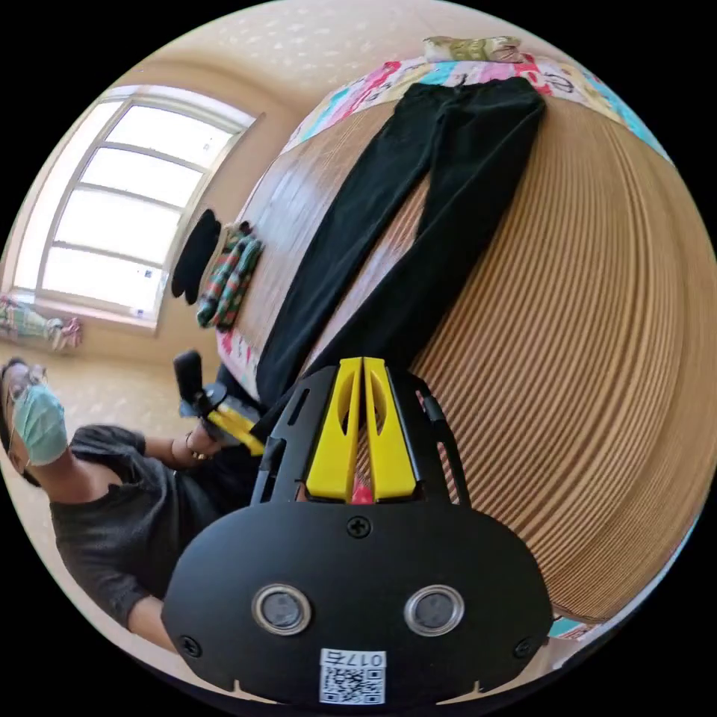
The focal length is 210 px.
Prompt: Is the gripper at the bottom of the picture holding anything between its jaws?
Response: No, its jaws look closed with nothing held between them.

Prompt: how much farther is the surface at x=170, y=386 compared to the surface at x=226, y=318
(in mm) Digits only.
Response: 737

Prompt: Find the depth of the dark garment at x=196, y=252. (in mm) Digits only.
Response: 708

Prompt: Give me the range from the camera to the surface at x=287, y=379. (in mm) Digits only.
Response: 411

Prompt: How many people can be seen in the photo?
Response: There is one person in view.

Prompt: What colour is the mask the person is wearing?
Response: Light blue-green

